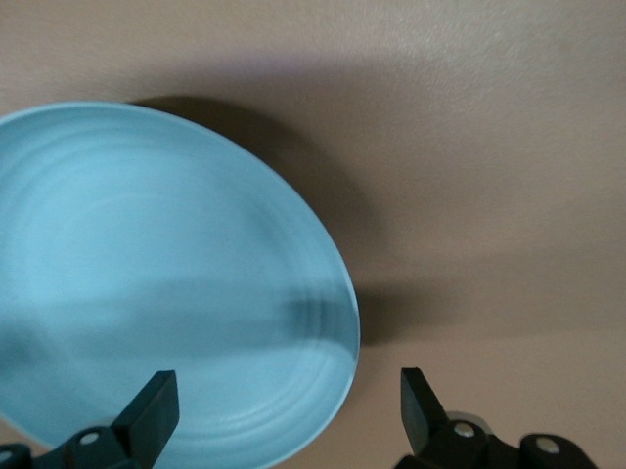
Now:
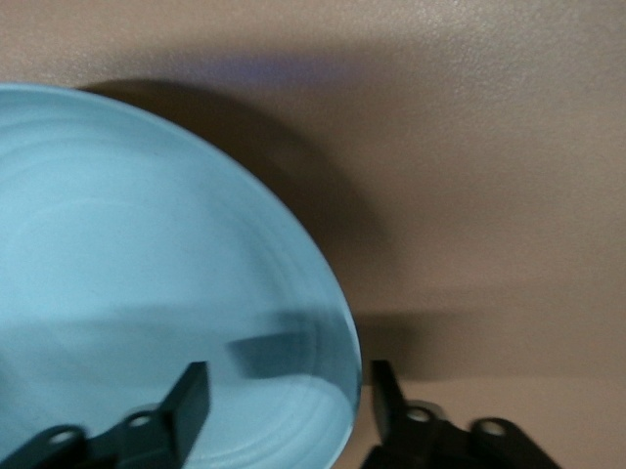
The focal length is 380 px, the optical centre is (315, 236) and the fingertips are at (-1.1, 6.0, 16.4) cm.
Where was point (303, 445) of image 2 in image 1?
[310, 400]
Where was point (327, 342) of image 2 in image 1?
[331, 312]
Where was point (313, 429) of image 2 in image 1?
[318, 386]
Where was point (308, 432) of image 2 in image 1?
[314, 389]
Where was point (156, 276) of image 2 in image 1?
[185, 258]
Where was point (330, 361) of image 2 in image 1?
[333, 327]
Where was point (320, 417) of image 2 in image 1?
[325, 376]
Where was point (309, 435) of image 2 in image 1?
[315, 391]
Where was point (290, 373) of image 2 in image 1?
[299, 339]
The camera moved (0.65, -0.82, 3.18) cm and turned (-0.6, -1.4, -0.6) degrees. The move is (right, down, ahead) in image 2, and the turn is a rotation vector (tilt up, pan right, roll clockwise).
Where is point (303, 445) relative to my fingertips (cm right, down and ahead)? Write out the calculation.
Match in image 1: (310, 400)
Lens distortion: small
With the camera's turn undone = (310, 400) rotated by (0.6, 1.4, 0.6) degrees = (318, 395)
Disparity in y = 395 − 445 = -50 px
Pixels from centre = 395 − 236 = 159 px
Depth = (focal length × move down − pixels from centre × move ahead) ÷ disparity = (380 × (-0.82) − 159 × 3.18) ÷ (-50) = (-311.6 − 505.62) ÷ (-50) = -817.22 ÷ (-50) = 16.3 cm
Right of the camera = (x − centre x) × depth ÷ focal length = (303 − 315) × 16.3 ÷ 380 = -0.5 cm
Down from the camera = (y − centre y) × depth ÷ focal length = (445 − 236) × 16.3 ÷ 380 = 9.0 cm
Offset = (right, down, depth) − fingertips = (-0.5, 9.0, 16.3) − (-1.1, 6.0, 16.4) = (0.6, 3.0, -0.1) cm
Between the fingers? no
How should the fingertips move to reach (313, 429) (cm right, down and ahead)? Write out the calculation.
Match in image 1: (318, 386)
Lens distortion: small
With the camera's turn undone = (318, 386) rotated by (0.6, 1.4, 0.6) degrees = (326, 382)
Disparity in y = 382 − 429 = -47 px
Pixels from centre = 382 − 236 = 146 px
Depth = (focal length × move down − pixels from centre × move ahead) ÷ disparity = (380 × (-0.82) − 146 × 3.18) ÷ (-47) = (-311.6 − 464.28) ÷ (-47) = -775.88 ÷ (-47) = 16.5 cm
Right of the camera = (x − centre x) × depth ÷ focal length = (313 − 315) × 16.5 ÷ 380 = -0.1 cm
Down from the camera = (y − centre y) × depth ÷ focal length = (429 − 236) × 16.5 ÷ 380 = 8.4 cm
Offset = (right, down, depth) − fingertips = (-0.1, 8.4, 16.5) − (-1.1, 6.0, 16.4) = (1.0, 2.4, 0.1) cm
Between the fingers? no
